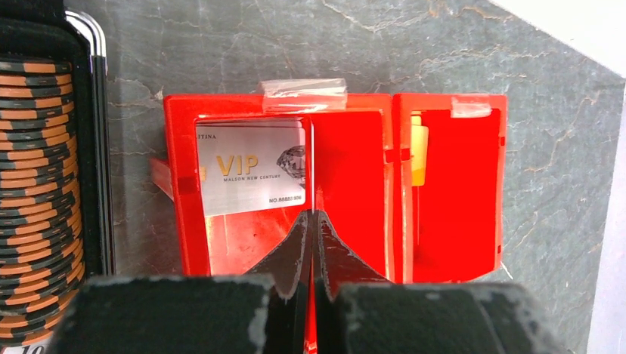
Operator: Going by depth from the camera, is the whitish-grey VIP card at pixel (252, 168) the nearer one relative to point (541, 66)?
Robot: Yes
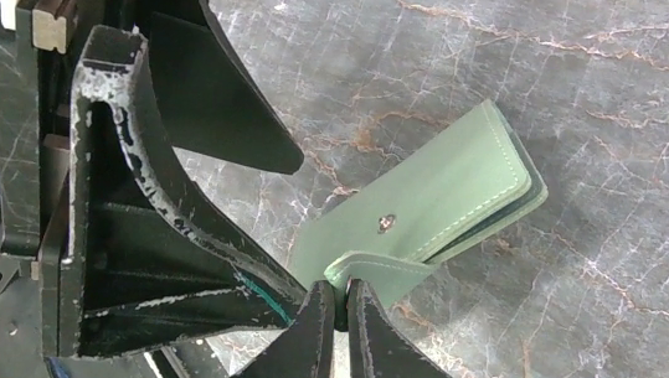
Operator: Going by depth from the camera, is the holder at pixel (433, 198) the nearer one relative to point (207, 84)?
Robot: Yes
